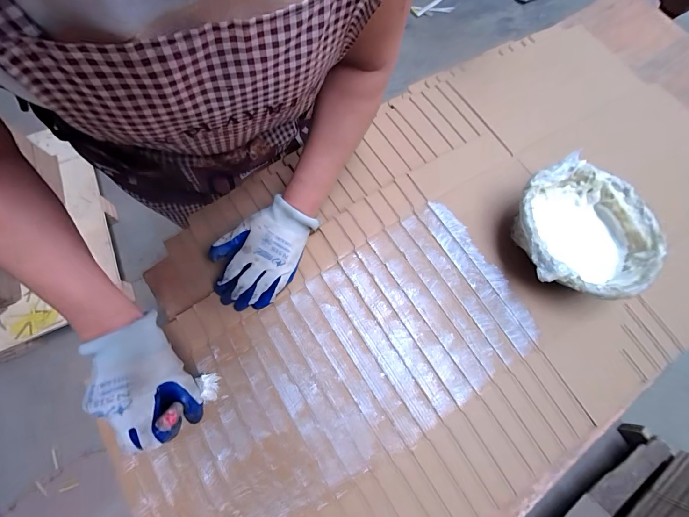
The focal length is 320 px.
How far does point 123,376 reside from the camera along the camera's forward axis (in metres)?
0.298

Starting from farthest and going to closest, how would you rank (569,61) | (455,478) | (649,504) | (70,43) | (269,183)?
(649,504) → (569,61) → (269,183) → (455,478) → (70,43)

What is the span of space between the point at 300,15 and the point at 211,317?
0.388 m

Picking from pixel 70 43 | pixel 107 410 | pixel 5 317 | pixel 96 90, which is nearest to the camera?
pixel 70 43

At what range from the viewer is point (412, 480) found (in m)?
0.396

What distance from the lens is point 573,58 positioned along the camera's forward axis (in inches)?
25.91

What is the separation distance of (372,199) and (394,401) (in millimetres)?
294

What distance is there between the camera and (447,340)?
440mm

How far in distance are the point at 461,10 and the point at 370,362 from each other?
204.1 cm

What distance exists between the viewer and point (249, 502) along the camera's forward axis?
402 millimetres

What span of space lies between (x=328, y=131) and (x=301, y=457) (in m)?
0.414

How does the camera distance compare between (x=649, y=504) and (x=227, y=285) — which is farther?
(x=649, y=504)

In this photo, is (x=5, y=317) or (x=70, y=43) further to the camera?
(x=5, y=317)

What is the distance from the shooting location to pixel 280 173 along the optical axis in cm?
54.6

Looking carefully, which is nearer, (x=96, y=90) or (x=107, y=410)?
(x=96, y=90)

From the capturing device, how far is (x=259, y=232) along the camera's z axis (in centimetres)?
43.3

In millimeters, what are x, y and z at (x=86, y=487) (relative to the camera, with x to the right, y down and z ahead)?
(-863, 766, 1075)

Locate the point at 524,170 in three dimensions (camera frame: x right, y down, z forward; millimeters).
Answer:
(298, -146, 531)

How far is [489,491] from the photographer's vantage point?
0.395 m

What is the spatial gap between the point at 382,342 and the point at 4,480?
4.690 ft

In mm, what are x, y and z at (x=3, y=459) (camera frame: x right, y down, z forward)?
(-1121, 662, 1057)

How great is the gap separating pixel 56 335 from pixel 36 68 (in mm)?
1442

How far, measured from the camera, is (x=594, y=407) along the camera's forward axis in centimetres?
41.5
